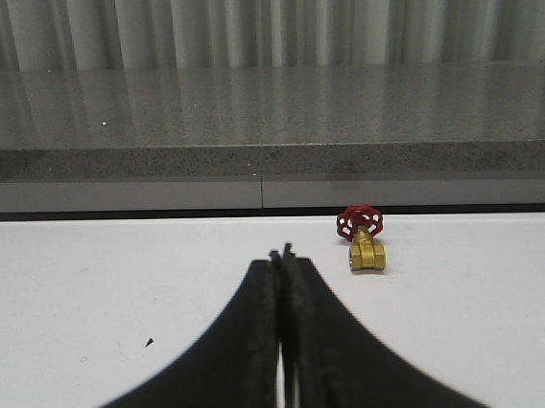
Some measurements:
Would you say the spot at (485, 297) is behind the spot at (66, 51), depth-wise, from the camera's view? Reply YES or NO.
NO
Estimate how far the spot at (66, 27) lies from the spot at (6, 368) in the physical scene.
They're about 0.955 m apart.
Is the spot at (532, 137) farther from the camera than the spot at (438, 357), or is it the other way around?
the spot at (532, 137)
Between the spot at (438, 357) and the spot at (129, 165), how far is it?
About 0.409 m.
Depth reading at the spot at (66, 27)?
I'd say 1.112 m.
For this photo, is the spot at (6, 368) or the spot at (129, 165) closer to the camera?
The closer one is the spot at (6, 368).
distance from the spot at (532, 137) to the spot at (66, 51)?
My estimate is 1.040 m.
